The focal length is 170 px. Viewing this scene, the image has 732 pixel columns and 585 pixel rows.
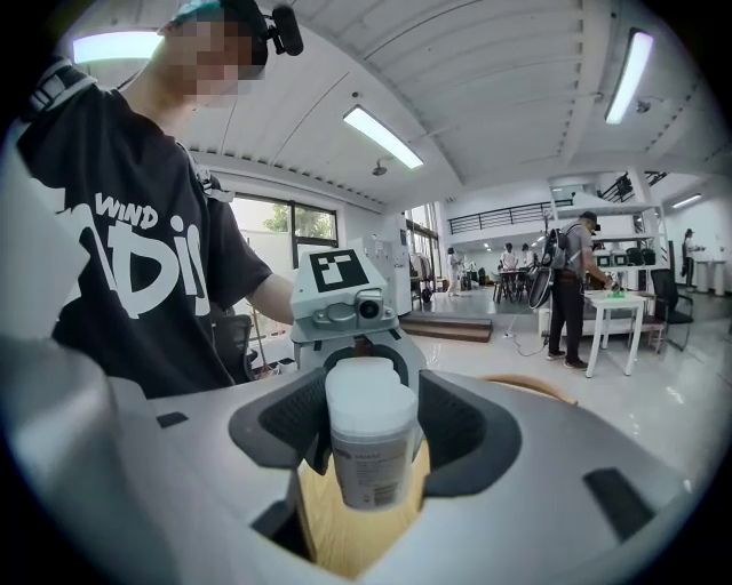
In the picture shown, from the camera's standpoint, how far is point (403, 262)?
154.88 inches

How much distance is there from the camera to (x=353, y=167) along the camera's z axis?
2471 mm

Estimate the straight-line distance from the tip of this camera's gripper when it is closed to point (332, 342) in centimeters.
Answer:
5.0

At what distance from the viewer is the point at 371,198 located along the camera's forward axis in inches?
143.52

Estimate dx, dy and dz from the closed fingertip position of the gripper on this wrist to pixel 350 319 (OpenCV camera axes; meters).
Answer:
(-0.012, -0.023, 0.048)

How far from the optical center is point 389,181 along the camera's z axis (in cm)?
297.5

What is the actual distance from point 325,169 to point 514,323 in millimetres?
4324

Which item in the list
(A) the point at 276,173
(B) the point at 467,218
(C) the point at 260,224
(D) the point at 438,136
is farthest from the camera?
(B) the point at 467,218

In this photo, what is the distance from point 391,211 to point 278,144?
9.308 feet

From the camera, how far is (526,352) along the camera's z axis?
1726 millimetres

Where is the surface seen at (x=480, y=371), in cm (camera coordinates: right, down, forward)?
(124.0, 96.5, 165.0)

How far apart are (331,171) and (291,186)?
69.9 cm

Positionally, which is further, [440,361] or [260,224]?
[260,224]

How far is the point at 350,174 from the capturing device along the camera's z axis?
103.92 inches

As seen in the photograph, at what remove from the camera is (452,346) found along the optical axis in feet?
8.054

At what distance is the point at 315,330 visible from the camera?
151 mm

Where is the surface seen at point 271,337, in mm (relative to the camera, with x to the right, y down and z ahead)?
(-1610, 820, 2502)

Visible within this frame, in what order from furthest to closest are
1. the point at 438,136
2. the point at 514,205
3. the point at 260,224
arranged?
the point at 514,205
the point at 260,224
the point at 438,136

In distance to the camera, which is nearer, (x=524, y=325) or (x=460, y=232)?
(x=524, y=325)

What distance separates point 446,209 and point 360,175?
10.155 ft

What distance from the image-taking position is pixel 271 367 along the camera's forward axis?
7.053 ft

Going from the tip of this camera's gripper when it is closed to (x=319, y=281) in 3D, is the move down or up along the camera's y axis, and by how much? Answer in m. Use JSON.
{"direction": "up", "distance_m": 0.058}

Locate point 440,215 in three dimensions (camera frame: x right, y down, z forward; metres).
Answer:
(2.049, -2.118, 4.688)

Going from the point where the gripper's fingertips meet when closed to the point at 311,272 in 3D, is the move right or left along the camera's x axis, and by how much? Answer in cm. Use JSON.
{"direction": "left", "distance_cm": 5.1}

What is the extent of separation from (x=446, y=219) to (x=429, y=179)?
209.1cm

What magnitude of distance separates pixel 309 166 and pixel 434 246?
4.115m
